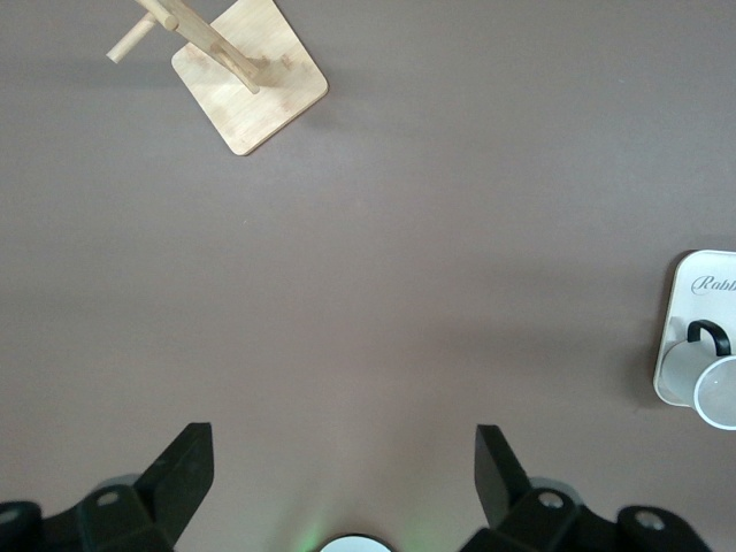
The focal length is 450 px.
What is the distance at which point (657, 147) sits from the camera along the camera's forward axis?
58.0cm

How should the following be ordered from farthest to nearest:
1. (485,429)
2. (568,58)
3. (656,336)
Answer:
(656,336) > (568,58) > (485,429)

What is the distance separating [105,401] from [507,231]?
2.223ft

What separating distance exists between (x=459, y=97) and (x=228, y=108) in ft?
1.034

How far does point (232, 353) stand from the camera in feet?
2.228

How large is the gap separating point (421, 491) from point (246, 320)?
37.9 centimetres

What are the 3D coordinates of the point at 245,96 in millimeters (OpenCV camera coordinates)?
(-173, -253, 607)

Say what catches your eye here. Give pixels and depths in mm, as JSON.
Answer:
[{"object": "cup", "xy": [719, 385], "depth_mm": 623}]

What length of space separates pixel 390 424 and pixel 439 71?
50.7 centimetres

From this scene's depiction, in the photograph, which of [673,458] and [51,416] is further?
[51,416]

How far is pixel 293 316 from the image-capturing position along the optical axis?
2.169ft

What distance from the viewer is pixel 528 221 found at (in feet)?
2.001

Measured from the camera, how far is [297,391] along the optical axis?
0.681 meters

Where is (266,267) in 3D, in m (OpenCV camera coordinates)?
(-0.154, -0.020, 0.652)

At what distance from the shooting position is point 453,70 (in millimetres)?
586

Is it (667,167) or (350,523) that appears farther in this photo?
(350,523)

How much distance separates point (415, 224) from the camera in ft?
2.047

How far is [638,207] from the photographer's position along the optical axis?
0.595 meters
